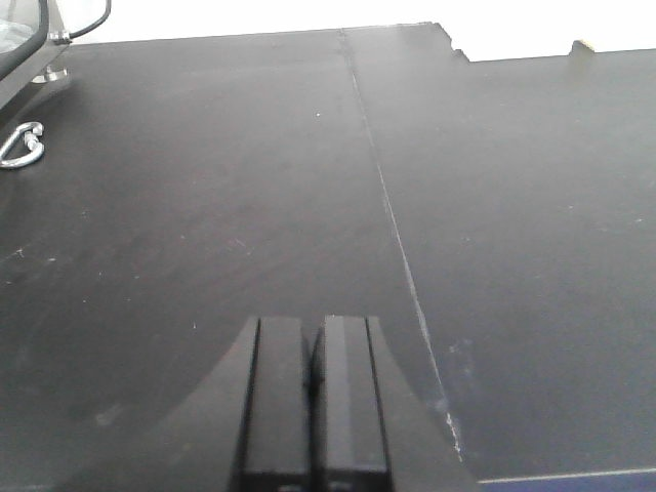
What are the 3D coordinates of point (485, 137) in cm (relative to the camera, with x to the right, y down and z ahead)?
(16.0, -8.1, 48.0)

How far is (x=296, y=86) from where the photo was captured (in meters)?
0.620

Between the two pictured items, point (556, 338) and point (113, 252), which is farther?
point (113, 252)

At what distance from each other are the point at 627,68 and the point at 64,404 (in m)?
0.665

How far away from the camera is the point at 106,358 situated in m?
0.289

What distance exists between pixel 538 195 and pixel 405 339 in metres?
0.189

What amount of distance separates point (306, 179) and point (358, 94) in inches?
7.64

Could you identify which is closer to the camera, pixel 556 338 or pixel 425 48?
pixel 556 338

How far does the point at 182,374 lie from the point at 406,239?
0.178 metres

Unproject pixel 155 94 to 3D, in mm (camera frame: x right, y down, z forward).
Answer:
(-195, -157, 619)

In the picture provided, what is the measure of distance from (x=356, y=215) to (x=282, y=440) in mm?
318

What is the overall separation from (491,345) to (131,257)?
0.246 meters

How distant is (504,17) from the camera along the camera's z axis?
62.9 cm

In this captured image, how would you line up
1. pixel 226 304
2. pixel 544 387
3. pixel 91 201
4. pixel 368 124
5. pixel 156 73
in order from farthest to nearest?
1. pixel 156 73
2. pixel 368 124
3. pixel 91 201
4. pixel 226 304
5. pixel 544 387

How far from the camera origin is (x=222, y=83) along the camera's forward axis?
64.3 centimetres

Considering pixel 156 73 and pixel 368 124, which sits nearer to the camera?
pixel 368 124

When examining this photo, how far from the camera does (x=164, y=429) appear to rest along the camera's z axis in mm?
76

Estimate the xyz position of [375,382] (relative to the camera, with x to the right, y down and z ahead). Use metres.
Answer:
(0.011, 0.028, 0.090)

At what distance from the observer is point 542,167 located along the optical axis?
17.11 inches

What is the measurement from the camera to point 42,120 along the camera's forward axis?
0.571 m

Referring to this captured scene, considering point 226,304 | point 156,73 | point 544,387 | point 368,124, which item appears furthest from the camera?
point 156,73

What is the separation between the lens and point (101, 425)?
0.834 feet

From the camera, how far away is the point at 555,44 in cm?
63.6
